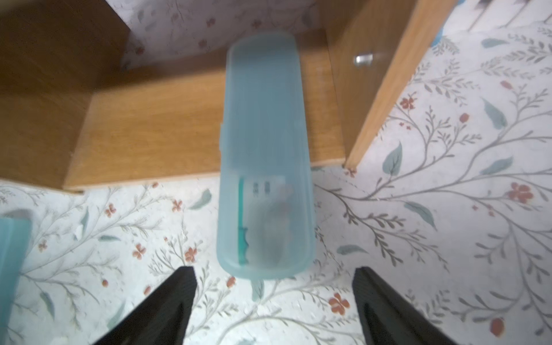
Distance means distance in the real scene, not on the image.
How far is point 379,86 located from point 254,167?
0.103m

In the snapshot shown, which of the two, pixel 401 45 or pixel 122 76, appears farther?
pixel 122 76

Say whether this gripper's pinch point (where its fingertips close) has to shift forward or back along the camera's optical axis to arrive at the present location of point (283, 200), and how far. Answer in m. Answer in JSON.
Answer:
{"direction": "forward", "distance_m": 0.052}

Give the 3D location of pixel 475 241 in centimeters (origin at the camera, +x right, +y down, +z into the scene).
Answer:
(15.8, 5.2, 15.0)

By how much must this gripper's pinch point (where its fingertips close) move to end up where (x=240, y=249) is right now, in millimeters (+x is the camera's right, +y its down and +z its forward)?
(-25, 5, 49)

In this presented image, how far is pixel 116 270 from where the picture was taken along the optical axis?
19.6cm

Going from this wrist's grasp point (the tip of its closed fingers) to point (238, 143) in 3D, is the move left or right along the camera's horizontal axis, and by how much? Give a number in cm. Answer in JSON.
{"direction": "left", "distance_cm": 3.2}

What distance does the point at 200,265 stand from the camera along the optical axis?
0.182 m

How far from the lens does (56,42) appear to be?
0.715ft

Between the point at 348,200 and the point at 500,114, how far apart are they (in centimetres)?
15.5

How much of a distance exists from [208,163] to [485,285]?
24.0 cm

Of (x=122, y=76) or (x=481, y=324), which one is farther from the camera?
(x=122, y=76)

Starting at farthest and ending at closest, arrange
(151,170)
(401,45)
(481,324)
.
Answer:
1. (151,170)
2. (481,324)
3. (401,45)

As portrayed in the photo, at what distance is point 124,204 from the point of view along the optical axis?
21.9 cm

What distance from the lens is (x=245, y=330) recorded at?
15.9 centimetres

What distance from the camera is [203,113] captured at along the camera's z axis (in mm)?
212

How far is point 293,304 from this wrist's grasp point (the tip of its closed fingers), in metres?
0.084

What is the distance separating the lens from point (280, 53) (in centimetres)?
19.4

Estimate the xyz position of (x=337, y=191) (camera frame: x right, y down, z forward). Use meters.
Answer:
(0.060, 0.019, 0.181)

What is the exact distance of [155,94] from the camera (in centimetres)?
23.4

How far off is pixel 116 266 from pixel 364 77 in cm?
26.7

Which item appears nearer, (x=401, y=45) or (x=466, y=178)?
(x=401, y=45)

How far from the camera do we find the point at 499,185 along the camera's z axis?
0.520 feet

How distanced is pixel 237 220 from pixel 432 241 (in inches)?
6.17

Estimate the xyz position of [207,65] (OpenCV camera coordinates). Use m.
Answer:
(-0.079, -0.118, 0.233)

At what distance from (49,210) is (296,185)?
306 millimetres

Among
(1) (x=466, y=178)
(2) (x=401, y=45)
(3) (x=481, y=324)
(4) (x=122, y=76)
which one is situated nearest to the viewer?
(2) (x=401, y=45)
